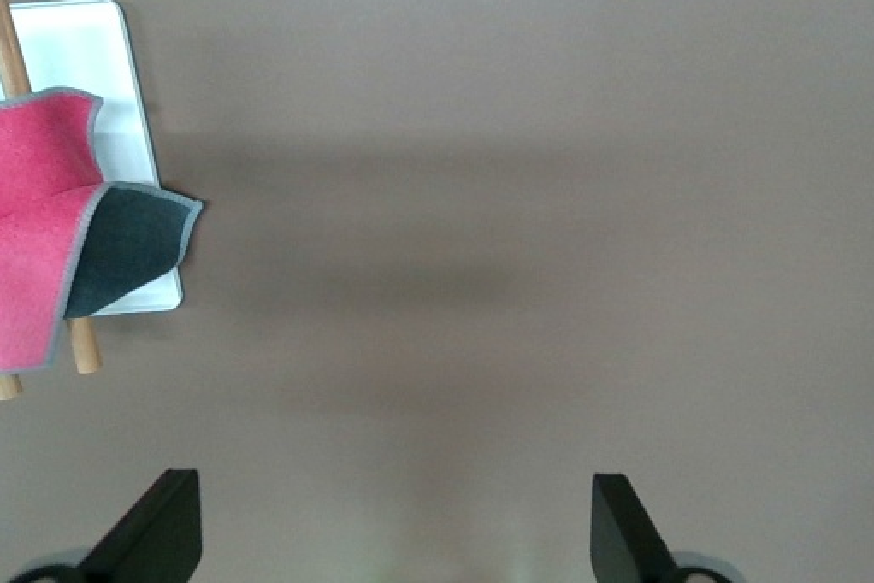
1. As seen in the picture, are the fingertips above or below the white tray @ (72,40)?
The fingertips appear below the white tray @ (72,40) in the picture.
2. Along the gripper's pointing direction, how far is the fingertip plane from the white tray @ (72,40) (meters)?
The white tray @ (72,40) is 0.325 meters ahead.
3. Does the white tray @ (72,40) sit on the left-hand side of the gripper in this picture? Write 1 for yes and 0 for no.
1
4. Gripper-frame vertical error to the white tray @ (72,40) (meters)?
The gripper should go 0.175 meters up.
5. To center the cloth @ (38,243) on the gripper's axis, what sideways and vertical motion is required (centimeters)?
You'd move 23.0 centimeters to the left and 3.7 centimeters up.
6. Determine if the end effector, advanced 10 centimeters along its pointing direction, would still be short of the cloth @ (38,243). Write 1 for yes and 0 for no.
1
